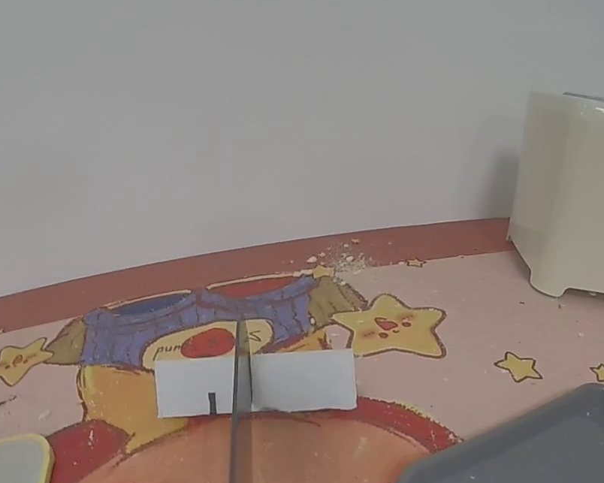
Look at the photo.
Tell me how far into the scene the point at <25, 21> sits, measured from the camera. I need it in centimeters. 31 cm
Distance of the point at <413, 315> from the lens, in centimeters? 29 cm
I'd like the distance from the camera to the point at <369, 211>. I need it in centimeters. 45 cm
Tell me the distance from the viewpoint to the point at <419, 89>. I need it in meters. 0.41 m
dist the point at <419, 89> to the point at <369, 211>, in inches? 6 in
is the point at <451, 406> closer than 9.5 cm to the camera No
